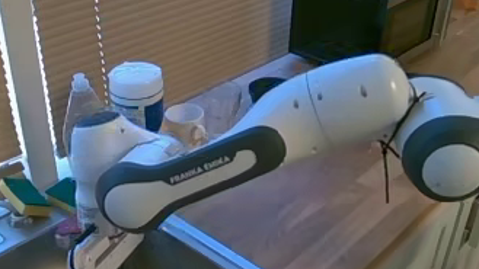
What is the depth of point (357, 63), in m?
0.727
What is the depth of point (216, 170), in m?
0.734
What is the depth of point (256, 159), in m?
0.726
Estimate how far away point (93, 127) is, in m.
0.833
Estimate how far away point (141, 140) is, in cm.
84.6
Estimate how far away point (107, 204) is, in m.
0.765
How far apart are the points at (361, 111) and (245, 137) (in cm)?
14.5
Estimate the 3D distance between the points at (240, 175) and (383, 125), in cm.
19.1
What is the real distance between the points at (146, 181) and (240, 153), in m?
0.126
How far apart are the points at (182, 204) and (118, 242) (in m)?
0.227
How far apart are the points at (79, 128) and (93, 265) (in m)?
0.203
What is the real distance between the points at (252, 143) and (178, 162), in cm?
9.7
